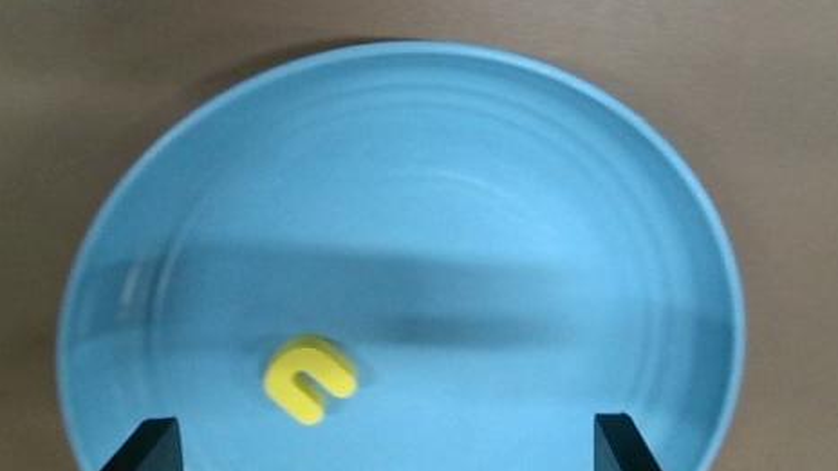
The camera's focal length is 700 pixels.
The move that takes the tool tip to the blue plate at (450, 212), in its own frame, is 1 inch to the right, 2 inches up and 2 inches forward.
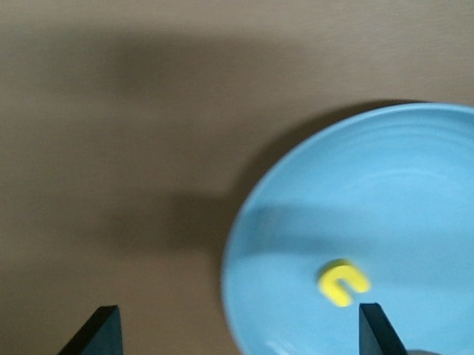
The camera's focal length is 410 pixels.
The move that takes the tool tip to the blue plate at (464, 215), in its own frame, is 5 inches to the right, 1 inch up and 2 inches forward.
